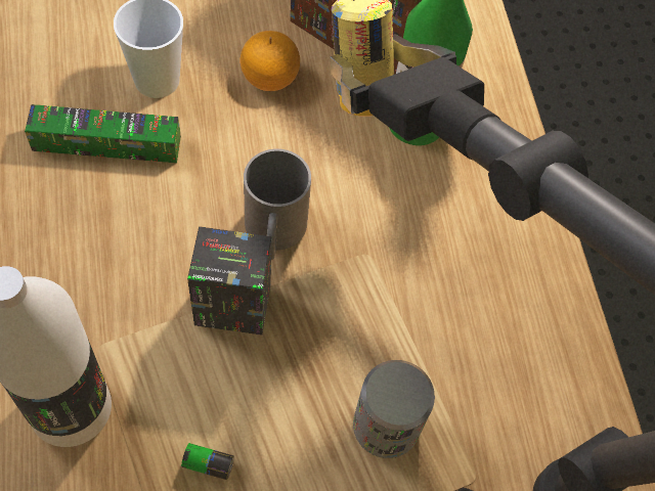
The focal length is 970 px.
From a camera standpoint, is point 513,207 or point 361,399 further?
point 361,399

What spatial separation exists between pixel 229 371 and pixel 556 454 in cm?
37.2

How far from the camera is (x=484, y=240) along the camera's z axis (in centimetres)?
118.8

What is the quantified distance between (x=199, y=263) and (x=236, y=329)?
0.414 ft

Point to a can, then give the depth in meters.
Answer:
(393, 408), 0.965 meters

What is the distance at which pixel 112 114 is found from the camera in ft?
3.90

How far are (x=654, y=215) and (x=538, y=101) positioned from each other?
1.164 ft

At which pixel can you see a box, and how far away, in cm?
(103,133), 117.3 cm

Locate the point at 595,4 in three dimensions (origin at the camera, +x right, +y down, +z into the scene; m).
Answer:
(0.632, -0.569, 2.285)

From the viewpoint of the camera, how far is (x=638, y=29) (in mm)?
2258

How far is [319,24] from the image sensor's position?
1289 millimetres

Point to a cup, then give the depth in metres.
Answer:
[149,32], 1.234 metres

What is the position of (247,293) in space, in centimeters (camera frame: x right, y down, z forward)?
(-8.4, 5.0, 101.5)

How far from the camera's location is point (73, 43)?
128.9cm

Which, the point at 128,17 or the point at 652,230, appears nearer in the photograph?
the point at 652,230

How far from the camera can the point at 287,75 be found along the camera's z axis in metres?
1.23

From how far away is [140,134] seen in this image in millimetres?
1176

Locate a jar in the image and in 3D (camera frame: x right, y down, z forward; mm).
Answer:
(363,40), at (35, -200, 949)

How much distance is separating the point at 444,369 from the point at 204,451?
0.937ft

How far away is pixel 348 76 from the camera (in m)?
0.94

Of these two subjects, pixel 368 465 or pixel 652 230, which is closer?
pixel 652 230
